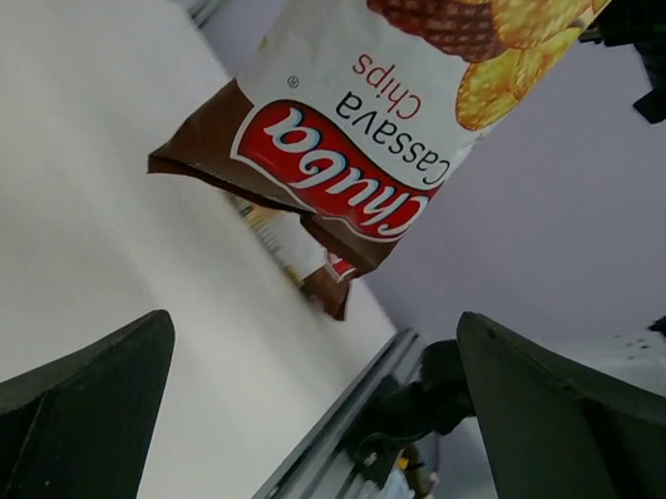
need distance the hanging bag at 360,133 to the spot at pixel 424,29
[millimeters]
58mm
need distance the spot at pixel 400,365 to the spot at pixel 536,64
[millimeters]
587mm
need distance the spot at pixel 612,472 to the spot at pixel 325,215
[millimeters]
228mm
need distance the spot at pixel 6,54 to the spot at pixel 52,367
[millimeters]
488mm
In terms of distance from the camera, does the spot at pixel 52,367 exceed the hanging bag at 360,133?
No
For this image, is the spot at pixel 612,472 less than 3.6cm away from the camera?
No
